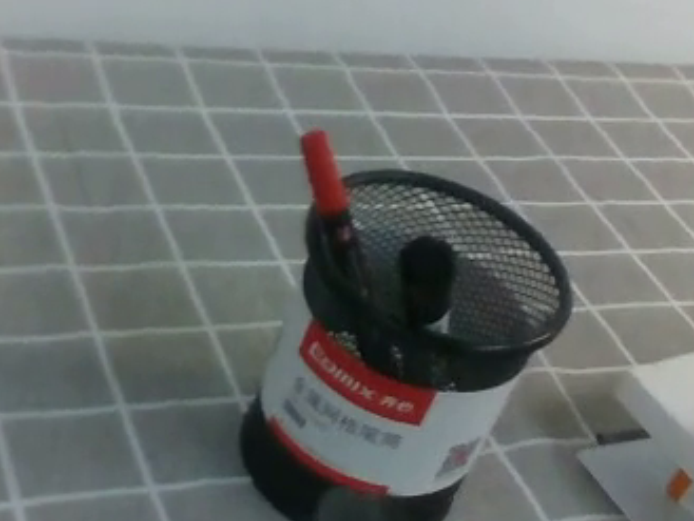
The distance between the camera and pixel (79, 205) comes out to 55.3 cm.
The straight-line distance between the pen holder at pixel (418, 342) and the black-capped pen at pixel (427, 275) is 2.2 cm.
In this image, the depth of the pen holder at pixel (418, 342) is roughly 39.9 cm.
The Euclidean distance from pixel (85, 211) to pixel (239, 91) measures 14.1 cm.
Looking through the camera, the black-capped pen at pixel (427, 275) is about 40.7 cm away.
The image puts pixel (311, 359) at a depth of 42.1 cm.
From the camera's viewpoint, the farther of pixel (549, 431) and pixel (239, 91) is pixel (239, 91).
